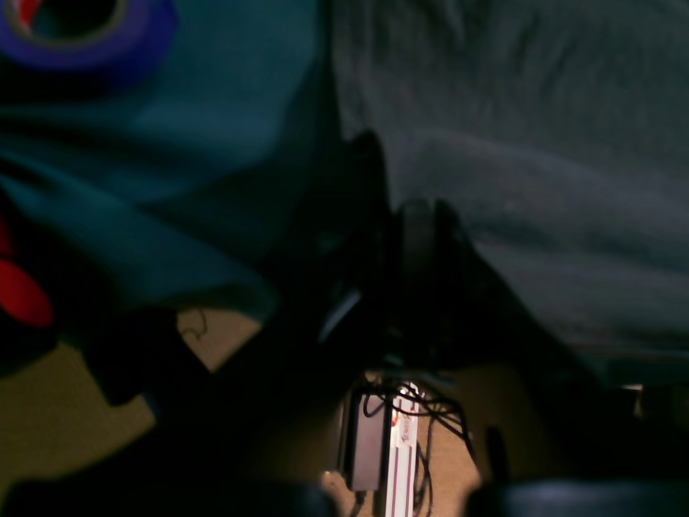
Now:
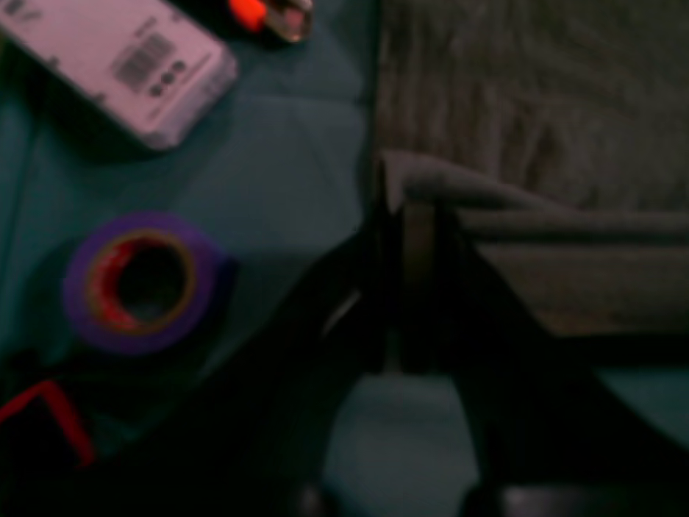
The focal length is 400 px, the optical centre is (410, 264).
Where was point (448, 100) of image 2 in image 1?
out of view
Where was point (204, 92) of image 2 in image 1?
out of view
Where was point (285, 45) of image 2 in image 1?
out of view
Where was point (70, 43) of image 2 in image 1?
out of view
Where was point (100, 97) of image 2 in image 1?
out of view
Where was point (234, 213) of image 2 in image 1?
out of view
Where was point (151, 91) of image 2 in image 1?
out of view
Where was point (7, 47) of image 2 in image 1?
out of view
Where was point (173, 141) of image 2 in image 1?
out of view
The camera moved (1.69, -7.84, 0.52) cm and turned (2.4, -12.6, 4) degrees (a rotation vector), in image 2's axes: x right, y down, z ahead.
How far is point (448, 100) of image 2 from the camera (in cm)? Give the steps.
Same point in image 1: out of view, so can't triangulate
Estimated depth ≈ 16.2 cm
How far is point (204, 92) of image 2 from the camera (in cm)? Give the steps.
Same point in image 1: out of view, so can't triangulate
Estimated depth ≈ 15.6 cm
